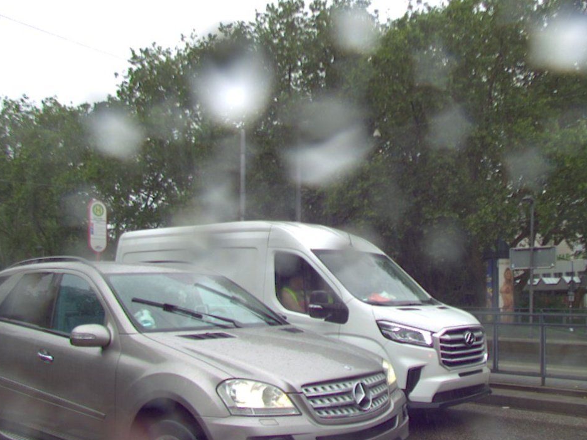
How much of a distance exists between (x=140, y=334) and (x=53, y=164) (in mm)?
53142

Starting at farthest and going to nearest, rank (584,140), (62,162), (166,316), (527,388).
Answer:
(62,162)
(584,140)
(527,388)
(166,316)

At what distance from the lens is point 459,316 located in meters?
7.05

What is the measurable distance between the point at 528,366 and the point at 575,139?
22.6m

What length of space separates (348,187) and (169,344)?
3155cm

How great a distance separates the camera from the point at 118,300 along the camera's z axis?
4374 millimetres

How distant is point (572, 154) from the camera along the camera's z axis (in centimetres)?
3003

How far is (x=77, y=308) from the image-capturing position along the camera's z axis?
4514 millimetres

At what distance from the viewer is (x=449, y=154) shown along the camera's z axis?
34508 mm

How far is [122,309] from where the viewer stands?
440cm

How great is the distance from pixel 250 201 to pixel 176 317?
121 ft

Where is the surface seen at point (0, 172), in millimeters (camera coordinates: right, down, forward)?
(-26126, -3967, 56963)

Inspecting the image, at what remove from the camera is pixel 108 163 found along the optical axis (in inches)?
1806

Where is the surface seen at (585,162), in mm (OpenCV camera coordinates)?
(13600, -2589, 29239)

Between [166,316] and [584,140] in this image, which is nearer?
[166,316]

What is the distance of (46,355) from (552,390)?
6.47 meters

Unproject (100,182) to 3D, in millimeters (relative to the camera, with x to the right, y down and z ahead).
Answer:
(-13398, -2424, 44101)

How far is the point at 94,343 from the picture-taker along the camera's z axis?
426 centimetres

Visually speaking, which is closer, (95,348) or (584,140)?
(95,348)

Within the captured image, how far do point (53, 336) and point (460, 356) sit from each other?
4.16 meters

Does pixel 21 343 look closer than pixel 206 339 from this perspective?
No

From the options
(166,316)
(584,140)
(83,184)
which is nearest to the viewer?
(166,316)

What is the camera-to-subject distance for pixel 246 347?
3967 mm
